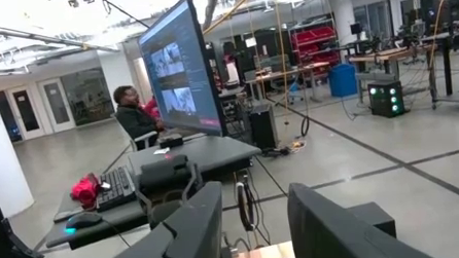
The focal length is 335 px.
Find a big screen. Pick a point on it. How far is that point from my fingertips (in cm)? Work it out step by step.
Where the fingertips would meet: pixel (255, 195), depth ≈ 10.9 cm
Big screen: pixel (177, 61), depth ≈ 119.2 cm
Ahead = object depth − fingertip depth = 119.2 − 10.9 = 108.3 cm
Right of the fingertips ≈ -17.2 cm
Down from the fingertips ≈ -29.6 cm
Distance = √(ahead² + right² + down²) = √(108.3² + (-17.2)² + (-29.6)²) = 113.6 cm
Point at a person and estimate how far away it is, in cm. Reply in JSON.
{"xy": [138, 112], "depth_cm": 340.3}
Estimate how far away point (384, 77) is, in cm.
532.5
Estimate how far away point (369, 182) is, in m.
3.128
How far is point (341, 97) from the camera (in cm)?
627.4
